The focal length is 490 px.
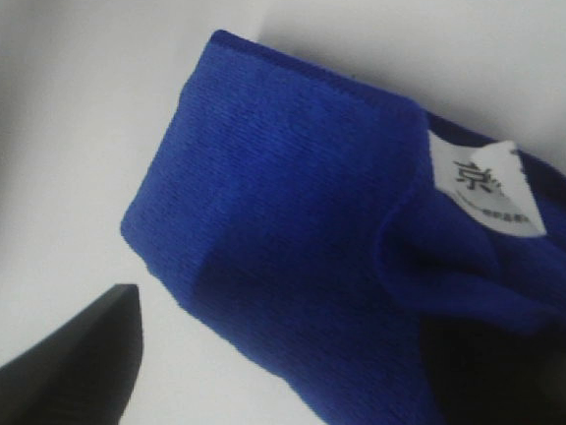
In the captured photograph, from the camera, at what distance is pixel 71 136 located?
23.4 cm

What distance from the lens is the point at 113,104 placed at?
8.69 inches

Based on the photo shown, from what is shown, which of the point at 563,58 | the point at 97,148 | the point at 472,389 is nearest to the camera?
the point at 472,389

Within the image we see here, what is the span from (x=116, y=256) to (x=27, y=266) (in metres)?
0.063

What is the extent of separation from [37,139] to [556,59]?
226 millimetres

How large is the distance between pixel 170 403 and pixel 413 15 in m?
0.189

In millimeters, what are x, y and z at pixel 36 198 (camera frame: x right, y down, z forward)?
(-125, -7, 249)

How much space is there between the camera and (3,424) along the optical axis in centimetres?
6.6

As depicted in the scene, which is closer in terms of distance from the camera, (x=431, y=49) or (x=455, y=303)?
(x=455, y=303)

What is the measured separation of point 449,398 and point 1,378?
8.5 cm

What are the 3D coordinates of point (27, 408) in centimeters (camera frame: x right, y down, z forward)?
(-3.5, 2.7, 7.0)

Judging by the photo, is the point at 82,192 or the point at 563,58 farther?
the point at 82,192

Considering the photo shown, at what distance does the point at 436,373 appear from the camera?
112 mm

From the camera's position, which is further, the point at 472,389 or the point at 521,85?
the point at 521,85

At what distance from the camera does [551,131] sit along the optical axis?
15.1 centimetres

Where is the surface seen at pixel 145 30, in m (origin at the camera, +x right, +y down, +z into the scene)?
(-0.059, -0.078, 0.209)

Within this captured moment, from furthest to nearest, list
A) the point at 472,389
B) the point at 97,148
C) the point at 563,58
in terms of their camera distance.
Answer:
the point at 97,148, the point at 563,58, the point at 472,389

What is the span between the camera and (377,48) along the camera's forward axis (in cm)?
16.9

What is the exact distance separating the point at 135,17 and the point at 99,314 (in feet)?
0.510

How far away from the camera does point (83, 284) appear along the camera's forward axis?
24.2cm

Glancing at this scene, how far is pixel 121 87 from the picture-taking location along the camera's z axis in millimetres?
218

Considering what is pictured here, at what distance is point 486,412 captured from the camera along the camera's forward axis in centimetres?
9.2

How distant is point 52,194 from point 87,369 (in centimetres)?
17.7
